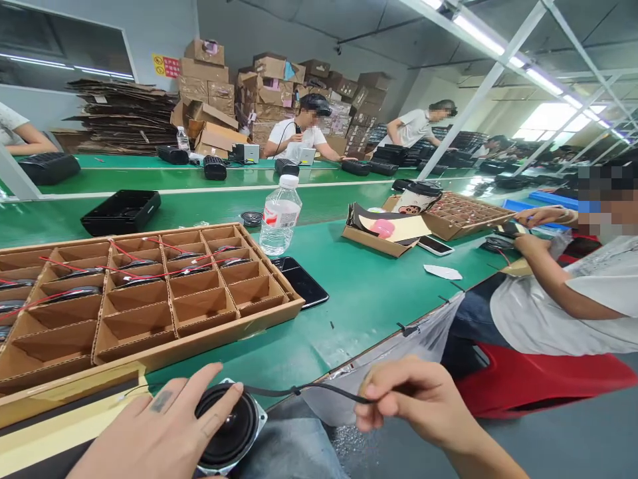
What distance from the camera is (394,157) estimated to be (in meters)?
1.96

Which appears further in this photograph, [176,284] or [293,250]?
[293,250]

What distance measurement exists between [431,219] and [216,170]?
2.838 ft

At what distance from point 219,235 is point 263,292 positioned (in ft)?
0.62

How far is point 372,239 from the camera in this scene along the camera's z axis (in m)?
0.57

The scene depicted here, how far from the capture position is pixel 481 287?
2.790 feet

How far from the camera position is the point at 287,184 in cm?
35.2

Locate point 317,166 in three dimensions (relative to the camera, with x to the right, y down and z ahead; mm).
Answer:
(-28, -719, 1568)

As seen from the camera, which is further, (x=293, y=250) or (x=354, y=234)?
(x=354, y=234)

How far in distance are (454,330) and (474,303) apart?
135 mm

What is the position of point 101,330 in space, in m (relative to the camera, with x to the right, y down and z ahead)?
(-0.237, 0.133, 0.185)

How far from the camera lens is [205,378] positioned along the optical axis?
0.567ft

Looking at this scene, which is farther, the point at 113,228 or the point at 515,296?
the point at 515,296

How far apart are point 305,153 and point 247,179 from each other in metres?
0.49

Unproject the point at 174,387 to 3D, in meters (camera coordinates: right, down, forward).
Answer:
(-0.122, 0.166, 0.155)

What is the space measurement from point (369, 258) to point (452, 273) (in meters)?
0.20

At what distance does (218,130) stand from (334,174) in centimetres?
199.4

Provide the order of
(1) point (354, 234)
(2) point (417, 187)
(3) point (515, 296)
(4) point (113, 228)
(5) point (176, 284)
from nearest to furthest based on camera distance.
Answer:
1. (5) point (176, 284)
2. (4) point (113, 228)
3. (1) point (354, 234)
4. (2) point (417, 187)
5. (3) point (515, 296)

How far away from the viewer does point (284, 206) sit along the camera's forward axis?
0.36 metres

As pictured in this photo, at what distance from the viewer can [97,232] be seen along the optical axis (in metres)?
0.36

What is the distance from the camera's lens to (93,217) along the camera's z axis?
1.135 feet

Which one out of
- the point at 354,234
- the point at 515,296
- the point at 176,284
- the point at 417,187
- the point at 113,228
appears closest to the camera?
the point at 176,284

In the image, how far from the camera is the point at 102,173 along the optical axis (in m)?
0.74
